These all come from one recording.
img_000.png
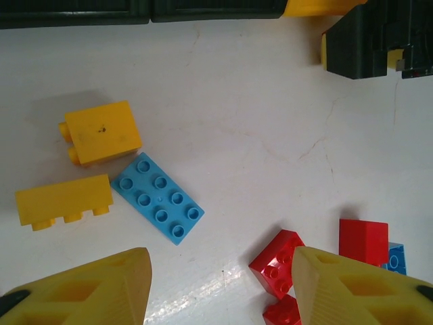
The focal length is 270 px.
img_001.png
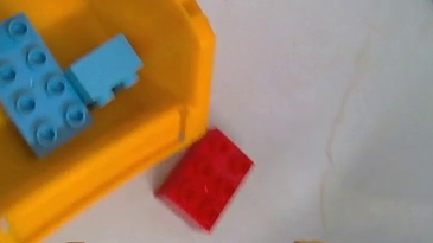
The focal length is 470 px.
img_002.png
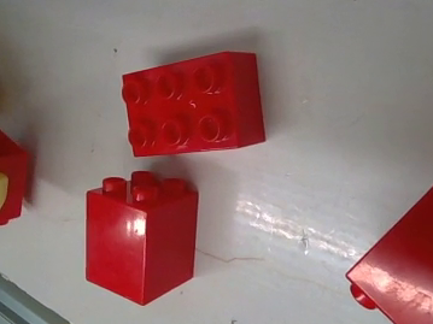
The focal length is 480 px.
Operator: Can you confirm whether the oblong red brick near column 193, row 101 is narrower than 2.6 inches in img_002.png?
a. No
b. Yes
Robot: b
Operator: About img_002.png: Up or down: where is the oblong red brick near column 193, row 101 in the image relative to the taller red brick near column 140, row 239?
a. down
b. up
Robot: b
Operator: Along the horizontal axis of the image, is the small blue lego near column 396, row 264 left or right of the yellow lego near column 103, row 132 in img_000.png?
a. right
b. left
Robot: a
